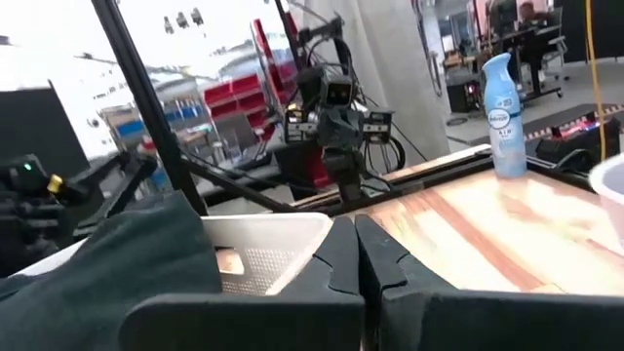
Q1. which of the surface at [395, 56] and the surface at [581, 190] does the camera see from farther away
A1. surface at [395, 56]

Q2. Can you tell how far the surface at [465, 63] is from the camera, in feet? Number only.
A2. 16.7

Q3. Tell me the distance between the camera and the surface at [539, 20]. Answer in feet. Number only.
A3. 13.9

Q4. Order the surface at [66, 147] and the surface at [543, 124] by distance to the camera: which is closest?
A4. surface at [66, 147]

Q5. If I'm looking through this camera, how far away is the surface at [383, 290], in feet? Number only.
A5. 0.2

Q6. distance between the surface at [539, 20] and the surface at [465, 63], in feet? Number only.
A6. 3.5

